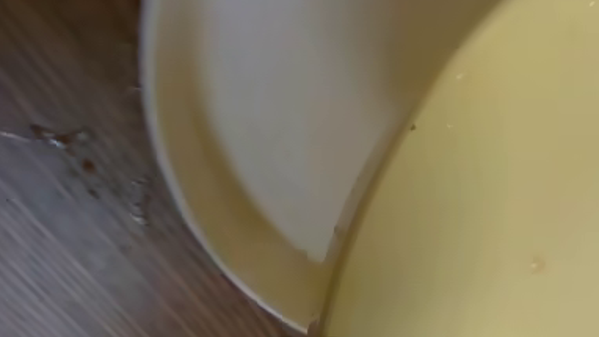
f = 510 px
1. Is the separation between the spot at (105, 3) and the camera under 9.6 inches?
yes
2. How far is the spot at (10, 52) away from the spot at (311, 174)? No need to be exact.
4 inches
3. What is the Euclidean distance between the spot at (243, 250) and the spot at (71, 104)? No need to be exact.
3 inches
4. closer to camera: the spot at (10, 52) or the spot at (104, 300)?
the spot at (10, 52)
